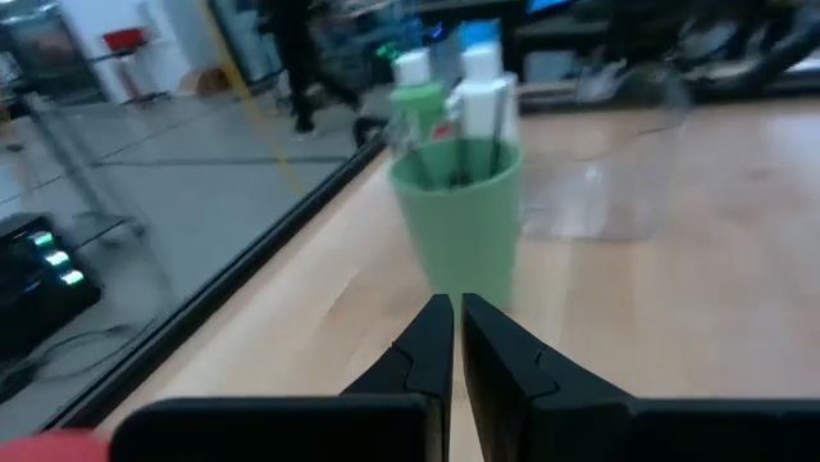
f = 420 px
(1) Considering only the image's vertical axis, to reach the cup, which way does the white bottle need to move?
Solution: Down
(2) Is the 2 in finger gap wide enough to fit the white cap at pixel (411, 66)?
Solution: Yes
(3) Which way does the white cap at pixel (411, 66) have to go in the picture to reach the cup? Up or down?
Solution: Down
